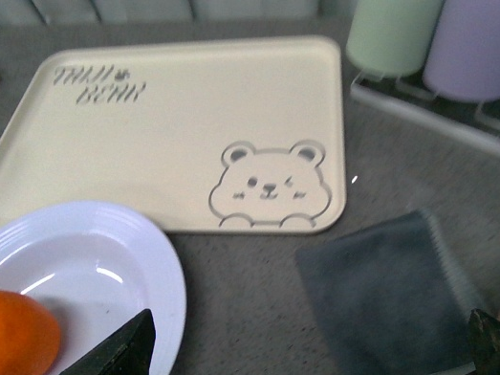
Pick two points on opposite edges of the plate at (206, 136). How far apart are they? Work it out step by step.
Real size ≈ 38.3 cm
Edge pixels: (3, 134), (342, 134)
Size in the image = 342 − 3 = 339 px
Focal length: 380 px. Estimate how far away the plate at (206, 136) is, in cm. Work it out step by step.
Distance = focal length × real size / size in the image = 380 × 38.3 / 339 = 42.9 cm
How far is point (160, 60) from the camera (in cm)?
48.7
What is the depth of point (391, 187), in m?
0.36
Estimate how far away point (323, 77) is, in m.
0.44
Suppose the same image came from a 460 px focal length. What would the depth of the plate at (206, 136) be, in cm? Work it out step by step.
Distance = focal length × real size / size in the image = 460 × 38.3 / 339 = 52.0 cm
